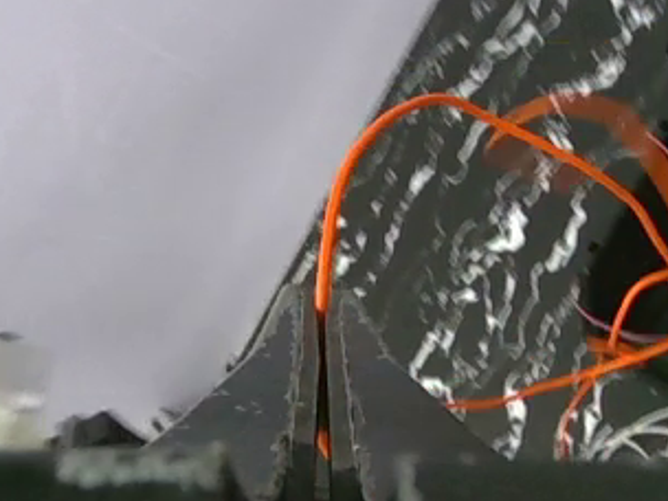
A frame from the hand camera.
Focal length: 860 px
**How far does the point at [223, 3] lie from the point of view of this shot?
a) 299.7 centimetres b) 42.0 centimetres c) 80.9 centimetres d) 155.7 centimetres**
c) 80.9 centimetres

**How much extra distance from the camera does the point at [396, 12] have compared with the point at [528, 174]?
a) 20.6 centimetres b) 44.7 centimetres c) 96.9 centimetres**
a) 20.6 centimetres

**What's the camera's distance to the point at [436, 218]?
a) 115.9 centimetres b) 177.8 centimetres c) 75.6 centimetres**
c) 75.6 centimetres

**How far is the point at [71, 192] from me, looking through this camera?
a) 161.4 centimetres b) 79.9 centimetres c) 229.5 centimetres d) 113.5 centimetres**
b) 79.9 centimetres

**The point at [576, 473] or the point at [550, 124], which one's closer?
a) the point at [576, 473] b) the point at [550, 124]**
a) the point at [576, 473]

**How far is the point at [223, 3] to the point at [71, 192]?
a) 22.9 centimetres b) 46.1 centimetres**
a) 22.9 centimetres

